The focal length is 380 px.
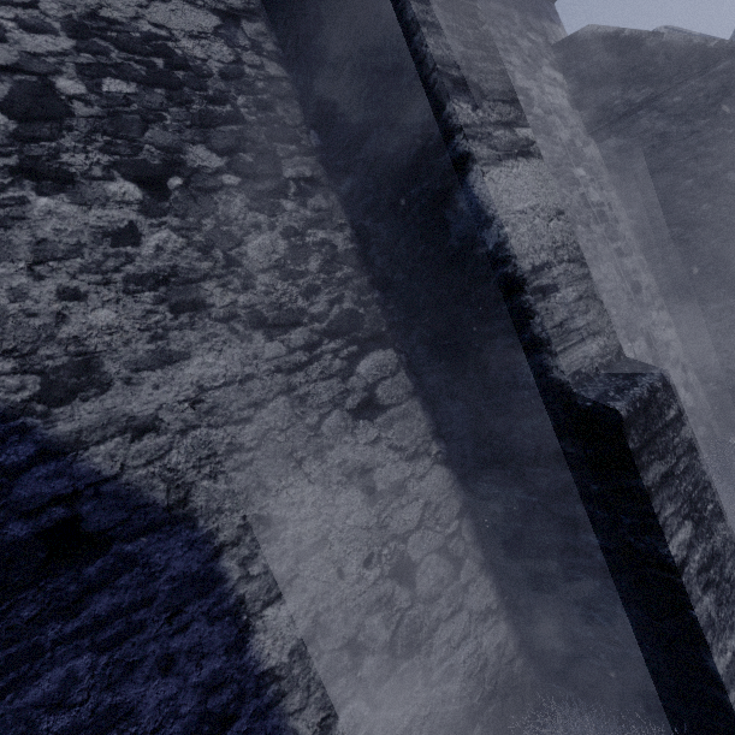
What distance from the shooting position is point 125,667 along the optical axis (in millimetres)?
1659

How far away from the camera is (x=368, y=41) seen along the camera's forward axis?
2273 millimetres

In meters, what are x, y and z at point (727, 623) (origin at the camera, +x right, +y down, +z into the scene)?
(1.74, 1.24, 1.85)

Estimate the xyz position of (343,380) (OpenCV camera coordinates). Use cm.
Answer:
(-16, 9, 251)

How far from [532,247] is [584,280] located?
0.43m

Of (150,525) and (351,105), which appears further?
(351,105)

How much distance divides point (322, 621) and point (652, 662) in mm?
1744

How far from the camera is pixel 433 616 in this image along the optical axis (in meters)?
2.43

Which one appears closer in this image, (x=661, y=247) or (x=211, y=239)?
(x=211, y=239)

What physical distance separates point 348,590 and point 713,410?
555 centimetres

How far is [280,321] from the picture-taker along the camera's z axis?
240cm

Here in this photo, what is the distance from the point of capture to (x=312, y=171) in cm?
279

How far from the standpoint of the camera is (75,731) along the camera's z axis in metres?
1.54

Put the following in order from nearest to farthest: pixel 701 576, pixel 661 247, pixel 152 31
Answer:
pixel 701 576 → pixel 152 31 → pixel 661 247

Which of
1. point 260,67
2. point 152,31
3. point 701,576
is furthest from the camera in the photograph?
point 260,67

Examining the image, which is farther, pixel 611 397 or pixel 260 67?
pixel 260 67

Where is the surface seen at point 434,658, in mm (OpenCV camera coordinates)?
(418, 1810, 2363)

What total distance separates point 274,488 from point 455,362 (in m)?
1.33

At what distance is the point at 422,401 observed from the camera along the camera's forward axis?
9.16ft

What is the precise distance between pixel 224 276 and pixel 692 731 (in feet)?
11.4

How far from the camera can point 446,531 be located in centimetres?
263

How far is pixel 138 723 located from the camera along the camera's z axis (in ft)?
5.36

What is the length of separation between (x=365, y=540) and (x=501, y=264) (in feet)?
5.81
